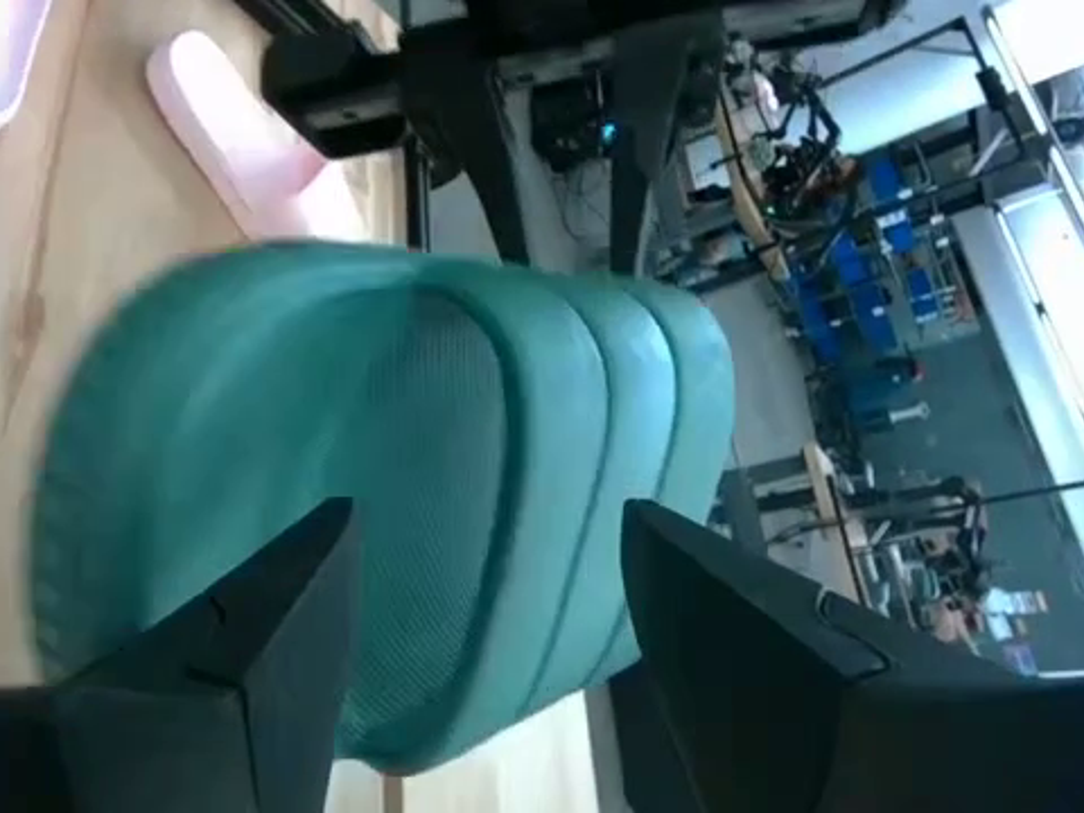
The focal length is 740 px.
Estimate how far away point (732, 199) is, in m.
3.340
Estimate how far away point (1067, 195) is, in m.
4.095
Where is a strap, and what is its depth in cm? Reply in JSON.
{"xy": [400, 452], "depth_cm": 12.5}
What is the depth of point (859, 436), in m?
4.558
